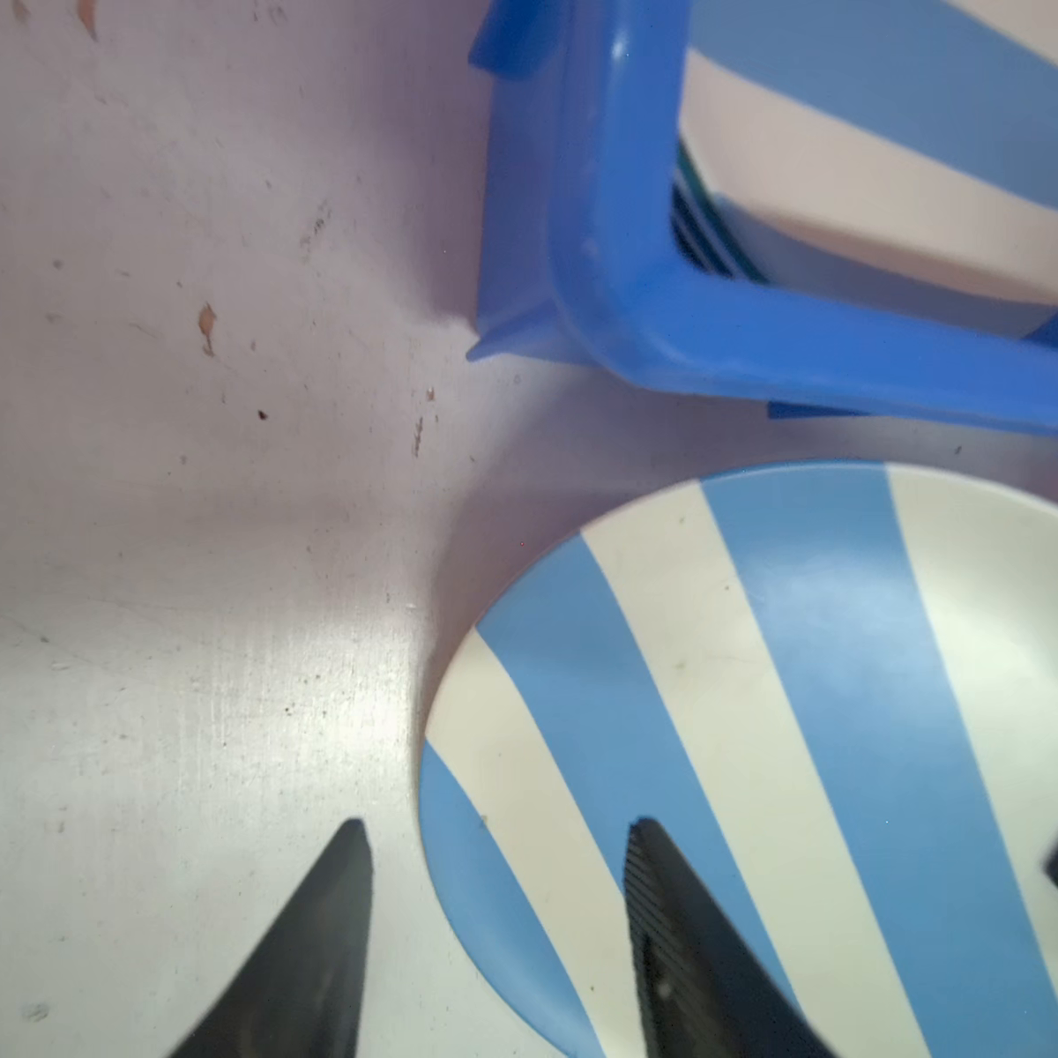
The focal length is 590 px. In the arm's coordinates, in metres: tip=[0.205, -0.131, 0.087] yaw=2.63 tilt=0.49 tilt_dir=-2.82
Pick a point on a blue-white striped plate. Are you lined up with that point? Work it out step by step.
Blue-white striped plate: at (857, 666)
Spot straight below the gripper: (399, 680)
Error right in the image: about 0.099 m
Error up in the image: about 0.012 m
Image right, in the arm's axes = (cos(yaw), sin(yaw)) = (cos(2.63), sin(2.63)) = (-0.872, 0.490)
Image up, in the arm's axes = (-sin(yaw), cos(yaw)) = (-0.490, -0.872)
Move = error right * image right + error up * image up = 0.099 * (-0.872, 0.490) + 0.012 * (-0.490, -0.872) = (-0.092, 0.038) m
Goal = tip + move = (0.205, -0.131) + (-0.092, 0.038) = (0.113, -0.093) m
Distance to move = sqrt((-0.092)^2 + 0.038^2) = 0.100 m
Lined up (within 0.02 m)? 0.100 >= 0.02, so no
